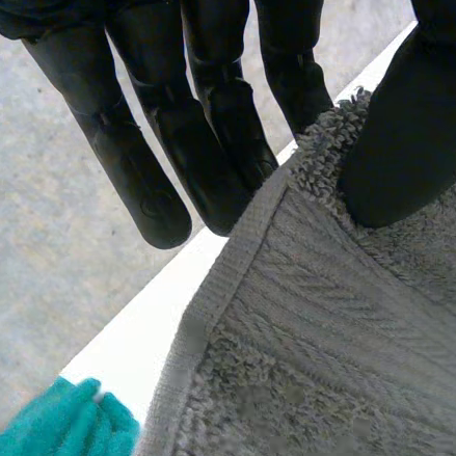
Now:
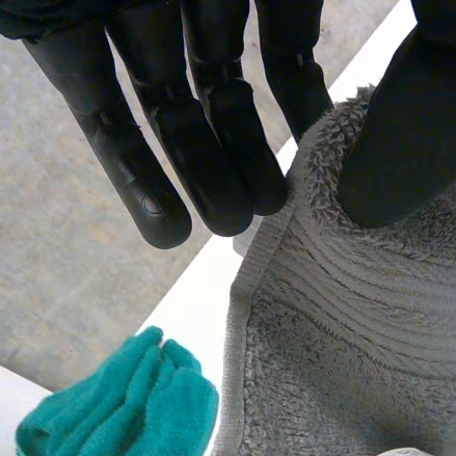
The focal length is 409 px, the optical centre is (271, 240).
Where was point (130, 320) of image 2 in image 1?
[59, 355]
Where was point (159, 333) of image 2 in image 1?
[96, 386]
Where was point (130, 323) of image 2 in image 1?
[59, 358]
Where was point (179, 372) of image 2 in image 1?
[116, 437]
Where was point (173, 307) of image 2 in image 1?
[111, 348]
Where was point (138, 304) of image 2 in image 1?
[70, 338]
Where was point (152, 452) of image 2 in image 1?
out of view
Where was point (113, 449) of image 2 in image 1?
out of view
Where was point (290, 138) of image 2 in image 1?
hidden
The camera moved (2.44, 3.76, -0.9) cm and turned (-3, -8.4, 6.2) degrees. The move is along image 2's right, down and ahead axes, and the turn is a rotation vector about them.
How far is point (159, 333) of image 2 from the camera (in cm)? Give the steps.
In image 1: (96, 386)
Lens distortion: small
Corrected for the turn = (96, 386) rotated by (3, 8.4, -6.2) degrees = (180, 370)
Shift in y = 370 - 333 = 37 px
Pixels from centre = 370 - 240 = 130 px
Depth = (focal length * move down - pixels from centre * move ahead) / shift = (409 * 3.76 - 130 * (-0.9)) / 37 = (1537.84 - (-117)) / 37 = 1654.84 / 37 = 44.7 cm
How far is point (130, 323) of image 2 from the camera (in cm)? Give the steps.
In image 1: (59, 358)
Lens distortion: small
Corrected for the turn = (59, 358) rotated by (3, 8.4, -6.2) degrees = (144, 346)
Shift in y = 346 - 323 = 23 px
Pixels from centre = 346 - 240 = 106 px
Depth = (focal length * move down - pixels from centre * move ahead) / shift = (409 * 3.76 - 106 * (-0.9)) / 23 = (1537.84 - (-95.4)) / 23 = 1633.24 / 23 = 71.0 cm
